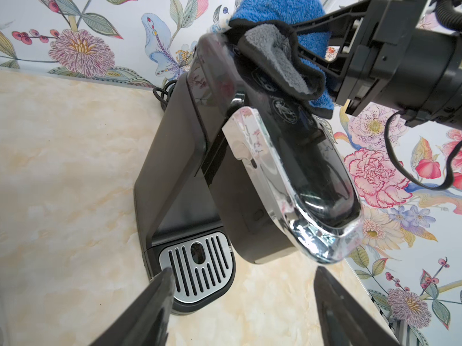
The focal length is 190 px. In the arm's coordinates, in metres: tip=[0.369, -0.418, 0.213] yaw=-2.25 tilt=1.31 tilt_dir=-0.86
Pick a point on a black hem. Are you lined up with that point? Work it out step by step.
Black hem: at (313, 93)
Going straight down, the gripper lands at: (144, 332)
Gap right in the picture ~ 0.028 m
Gap up in the picture ~ 0.119 m
Picture right, in the arm's axes = (cos(yaw), sin(yaw)) = (cos(-2.25), sin(-2.25)) = (-0.628, -0.778)
Picture up, in the arm's axes = (-sin(yaw), cos(yaw)) = (0.778, -0.628)
Move = gap right * picture right + gap up * picture up = 0.028 * (-0.628, -0.778) + 0.119 * (0.778, -0.628) = (0.075, -0.097) m
New position = tip + move = (0.369, -0.418) + (0.075, -0.097) = (0.444, -0.515) m
Length of the move = sqrt(0.075**2 + (-0.097)**2) = 0.123 m
Lined up (within 0.02 m)? 0.123 >= 0.02, so no
